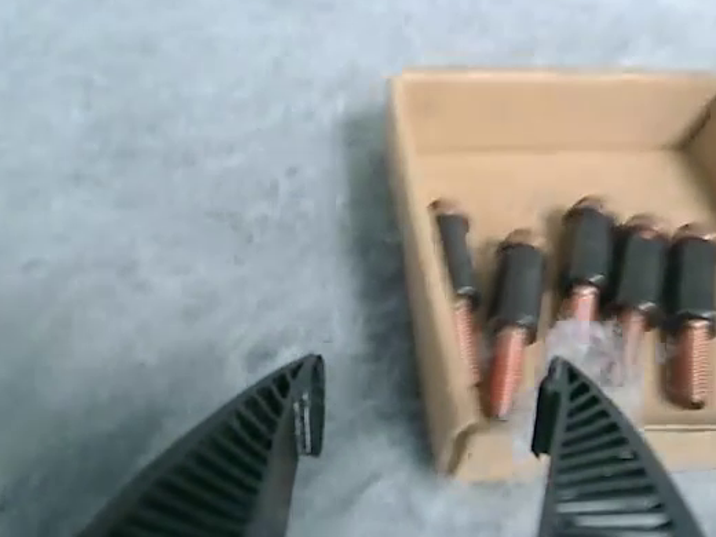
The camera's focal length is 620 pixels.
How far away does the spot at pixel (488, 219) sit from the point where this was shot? 250mm.
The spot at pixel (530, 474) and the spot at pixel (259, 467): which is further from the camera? The spot at pixel (530, 474).
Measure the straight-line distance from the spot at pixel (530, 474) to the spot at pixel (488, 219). 104mm.
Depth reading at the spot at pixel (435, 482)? 184mm.
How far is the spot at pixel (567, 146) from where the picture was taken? 278mm.
